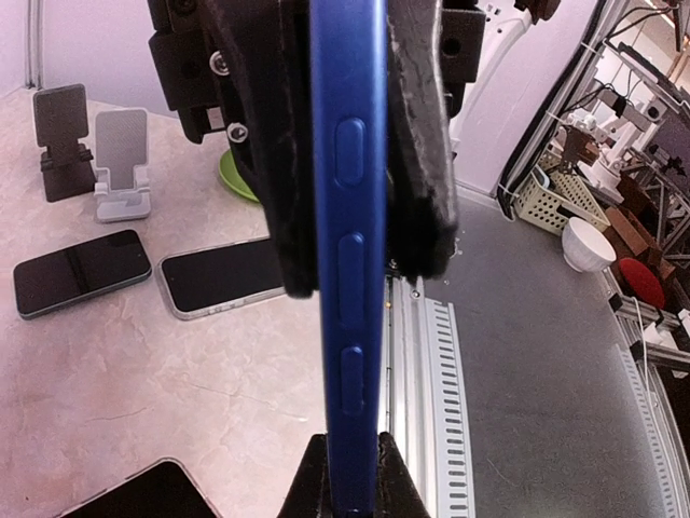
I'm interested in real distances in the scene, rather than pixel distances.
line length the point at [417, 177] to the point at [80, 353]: 337 mm
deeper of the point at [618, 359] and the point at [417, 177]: the point at [618, 359]
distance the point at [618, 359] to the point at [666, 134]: 4404 mm
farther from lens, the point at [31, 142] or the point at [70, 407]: the point at [31, 142]
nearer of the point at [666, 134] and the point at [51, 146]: the point at [51, 146]
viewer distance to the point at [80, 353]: 267 mm
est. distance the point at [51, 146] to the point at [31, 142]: 148 mm
